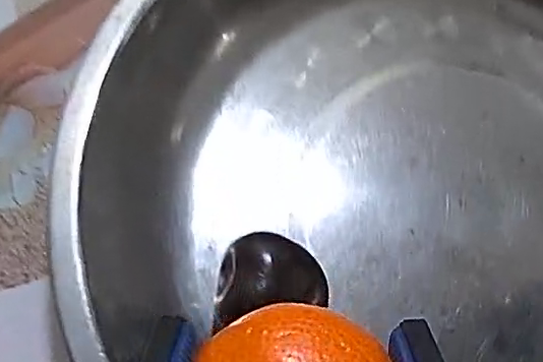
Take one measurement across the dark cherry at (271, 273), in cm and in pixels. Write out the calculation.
True size ~ 2.7 cm
Edge pixels: (217, 286), (319, 262)
Size in pixels = sqrt((319 - 217)**2 + (286 - 262)**2) = 105 px
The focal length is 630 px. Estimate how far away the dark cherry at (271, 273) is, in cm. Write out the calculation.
Distance from the camera = focal length * true size / size in pixels = 630 * 2.7 / 105 = 16.2 cm
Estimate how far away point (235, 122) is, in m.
0.191
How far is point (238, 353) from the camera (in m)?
0.104
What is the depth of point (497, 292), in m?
0.180
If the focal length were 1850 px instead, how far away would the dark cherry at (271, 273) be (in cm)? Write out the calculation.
Distance from the camera = focal length * true size / size in pixels = 1850 * 2.7 / 105 = 47.6 cm
